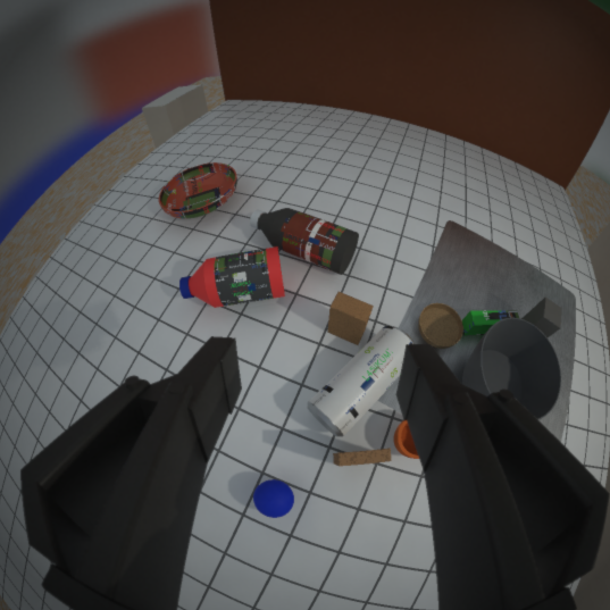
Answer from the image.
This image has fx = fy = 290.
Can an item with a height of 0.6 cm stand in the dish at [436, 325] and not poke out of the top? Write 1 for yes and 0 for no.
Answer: 1
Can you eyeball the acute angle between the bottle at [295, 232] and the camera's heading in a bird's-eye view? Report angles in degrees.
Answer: 58°
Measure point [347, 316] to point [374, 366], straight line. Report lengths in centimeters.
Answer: 6.2 cm
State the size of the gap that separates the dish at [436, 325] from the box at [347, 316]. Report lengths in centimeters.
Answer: 7.3 cm
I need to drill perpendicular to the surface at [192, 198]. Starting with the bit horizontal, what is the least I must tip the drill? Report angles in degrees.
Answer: 90°
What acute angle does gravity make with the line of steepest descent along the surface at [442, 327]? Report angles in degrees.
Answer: 90°
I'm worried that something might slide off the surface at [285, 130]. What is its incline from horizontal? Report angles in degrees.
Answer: 0°
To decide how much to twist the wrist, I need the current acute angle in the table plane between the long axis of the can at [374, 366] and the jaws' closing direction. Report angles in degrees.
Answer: 47°
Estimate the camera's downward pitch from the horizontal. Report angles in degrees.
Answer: 60°
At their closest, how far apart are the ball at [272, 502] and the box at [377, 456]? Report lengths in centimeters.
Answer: 5.3 cm
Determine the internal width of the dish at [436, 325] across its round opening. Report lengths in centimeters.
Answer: 6.4 cm
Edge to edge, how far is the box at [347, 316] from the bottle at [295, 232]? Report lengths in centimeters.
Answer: 5.7 cm
